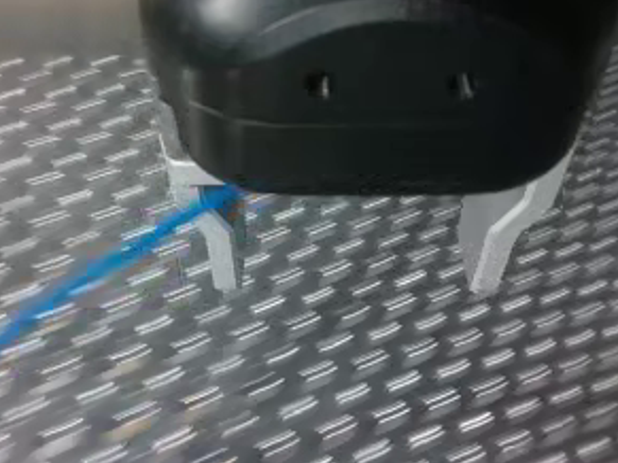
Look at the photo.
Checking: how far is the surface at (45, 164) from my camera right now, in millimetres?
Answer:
251 millimetres
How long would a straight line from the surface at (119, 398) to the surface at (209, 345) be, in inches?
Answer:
1.3 inches
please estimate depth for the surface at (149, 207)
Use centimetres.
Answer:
25.0 centimetres
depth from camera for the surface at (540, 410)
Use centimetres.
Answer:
23.2 centimetres
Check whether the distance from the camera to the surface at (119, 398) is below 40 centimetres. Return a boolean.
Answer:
true
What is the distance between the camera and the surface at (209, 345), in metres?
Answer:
0.218 metres
